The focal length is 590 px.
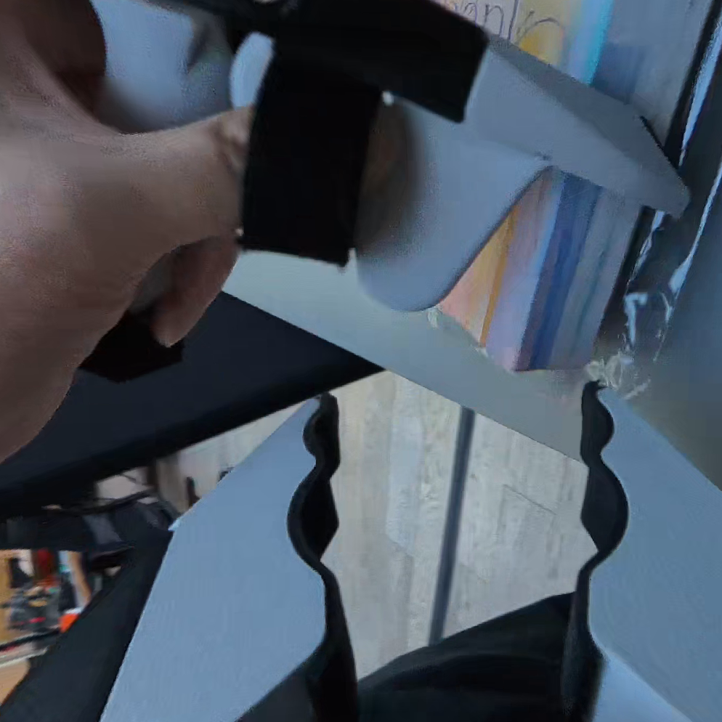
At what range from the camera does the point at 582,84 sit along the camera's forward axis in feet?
0.401

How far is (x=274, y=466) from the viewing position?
0.107m

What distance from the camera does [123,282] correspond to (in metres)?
0.128

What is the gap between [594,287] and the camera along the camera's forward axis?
0.156 metres

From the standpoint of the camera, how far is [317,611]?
0.075 meters

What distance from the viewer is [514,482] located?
4.260ft

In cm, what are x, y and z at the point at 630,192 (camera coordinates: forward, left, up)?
(12.9, -6.1, 3.7)

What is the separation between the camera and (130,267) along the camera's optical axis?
12.5 cm

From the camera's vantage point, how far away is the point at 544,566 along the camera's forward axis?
4.024 feet

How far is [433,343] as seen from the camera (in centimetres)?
26.6

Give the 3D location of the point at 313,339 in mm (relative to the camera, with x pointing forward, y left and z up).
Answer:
(385, 26, 10)
